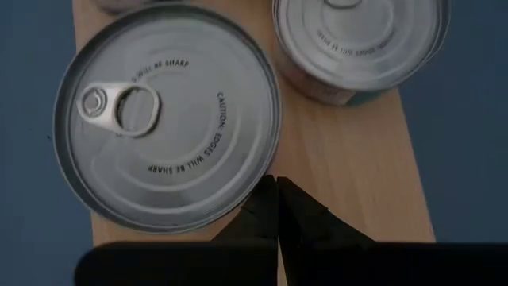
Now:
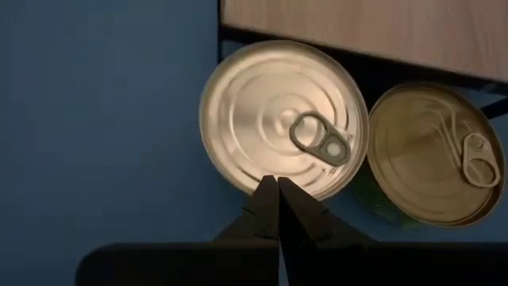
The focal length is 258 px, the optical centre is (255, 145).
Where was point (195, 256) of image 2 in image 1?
on the gripper
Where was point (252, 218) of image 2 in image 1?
on the gripper
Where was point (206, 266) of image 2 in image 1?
on the gripper
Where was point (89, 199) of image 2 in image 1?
out of view
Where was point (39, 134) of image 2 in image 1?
out of view
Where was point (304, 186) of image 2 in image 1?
moved
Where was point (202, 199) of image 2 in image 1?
out of view
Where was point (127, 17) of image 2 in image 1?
out of view
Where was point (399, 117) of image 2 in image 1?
out of view
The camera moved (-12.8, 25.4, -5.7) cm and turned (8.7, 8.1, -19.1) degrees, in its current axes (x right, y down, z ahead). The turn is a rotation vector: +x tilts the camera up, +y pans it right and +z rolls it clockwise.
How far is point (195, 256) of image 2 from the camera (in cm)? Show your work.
Same point in image 1: it moves with the camera, so can't triangulate
Depth: about 3.5 cm
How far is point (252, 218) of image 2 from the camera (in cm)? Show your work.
Same point in image 1: it moves with the camera, so can't triangulate
Depth: about 6.9 cm
